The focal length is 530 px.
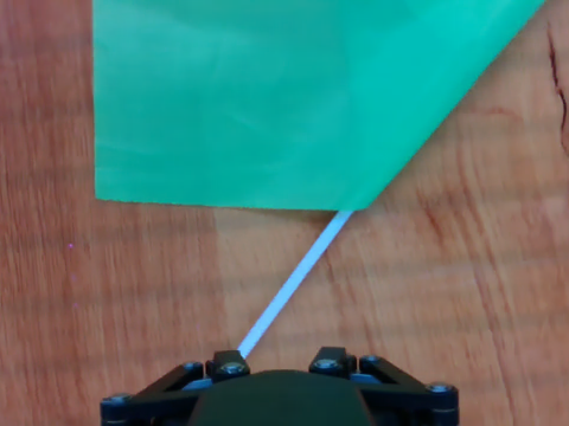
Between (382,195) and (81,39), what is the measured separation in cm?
20.9

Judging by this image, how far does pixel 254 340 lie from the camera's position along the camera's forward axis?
34.0 centimetres

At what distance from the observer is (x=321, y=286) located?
0.34m

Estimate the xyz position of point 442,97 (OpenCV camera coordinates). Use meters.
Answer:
(0.093, -0.068, 0.317)

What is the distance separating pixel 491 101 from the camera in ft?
1.08

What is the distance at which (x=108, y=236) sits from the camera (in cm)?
33.9

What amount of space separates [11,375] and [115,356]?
7.0cm

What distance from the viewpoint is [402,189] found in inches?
13.13

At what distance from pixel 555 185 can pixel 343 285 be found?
14.4cm

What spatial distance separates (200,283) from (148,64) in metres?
0.14

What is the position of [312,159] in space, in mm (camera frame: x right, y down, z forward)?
(17, -33, 329)

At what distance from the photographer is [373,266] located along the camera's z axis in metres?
0.34

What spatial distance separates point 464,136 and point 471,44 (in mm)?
54

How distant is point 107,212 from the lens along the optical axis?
1.109ft

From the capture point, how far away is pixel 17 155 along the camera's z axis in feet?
1.11

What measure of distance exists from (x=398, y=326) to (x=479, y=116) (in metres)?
0.14

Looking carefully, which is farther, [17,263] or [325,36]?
[17,263]

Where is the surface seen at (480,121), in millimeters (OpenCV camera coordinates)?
(120, -56, 330)

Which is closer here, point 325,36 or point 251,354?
point 325,36

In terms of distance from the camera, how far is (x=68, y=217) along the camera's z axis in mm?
338
